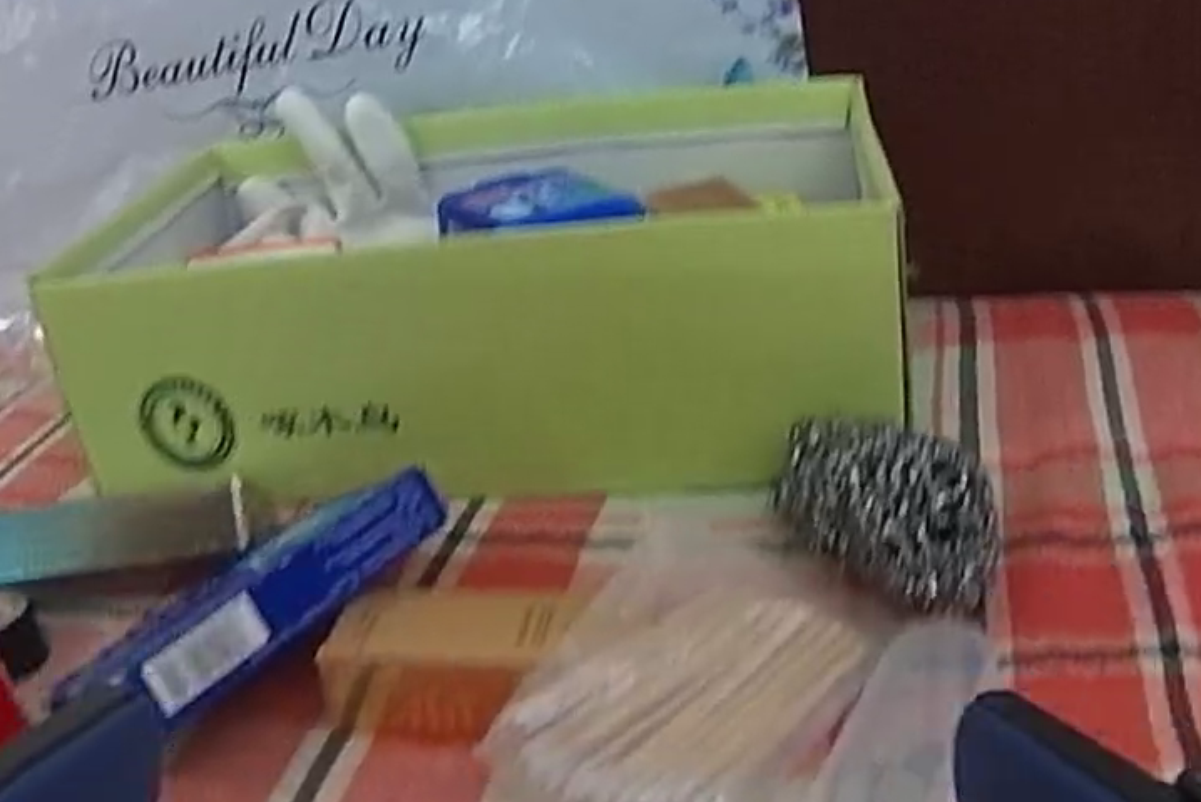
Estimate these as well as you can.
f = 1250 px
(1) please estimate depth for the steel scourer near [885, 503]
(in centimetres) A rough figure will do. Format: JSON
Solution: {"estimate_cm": 31}
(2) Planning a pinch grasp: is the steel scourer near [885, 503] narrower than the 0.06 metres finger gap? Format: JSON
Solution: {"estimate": true}
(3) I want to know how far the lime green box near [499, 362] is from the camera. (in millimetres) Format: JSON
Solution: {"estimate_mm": 369}
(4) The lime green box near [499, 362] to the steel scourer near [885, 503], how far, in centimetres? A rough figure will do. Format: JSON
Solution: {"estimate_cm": 12}
